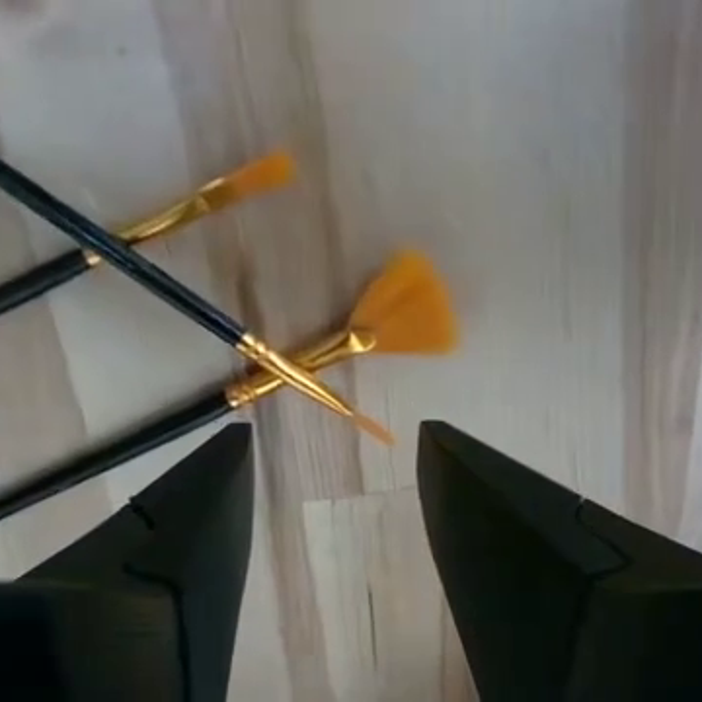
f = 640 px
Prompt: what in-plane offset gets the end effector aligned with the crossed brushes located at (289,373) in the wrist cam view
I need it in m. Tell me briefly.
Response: Go 0.010 m left and 0.004 m up.

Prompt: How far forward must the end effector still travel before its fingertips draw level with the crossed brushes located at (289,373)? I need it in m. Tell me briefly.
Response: About 0.025 m.

